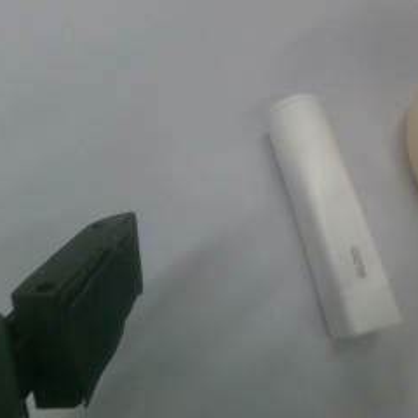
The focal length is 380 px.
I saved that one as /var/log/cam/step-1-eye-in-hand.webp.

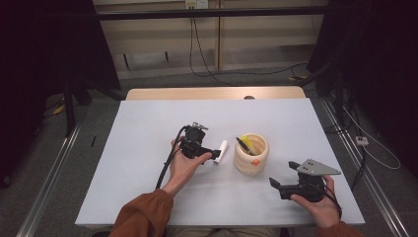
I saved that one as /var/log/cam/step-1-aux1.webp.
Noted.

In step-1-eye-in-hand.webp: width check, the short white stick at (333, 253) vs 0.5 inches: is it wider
yes
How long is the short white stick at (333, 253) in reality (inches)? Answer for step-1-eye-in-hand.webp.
3.5 inches
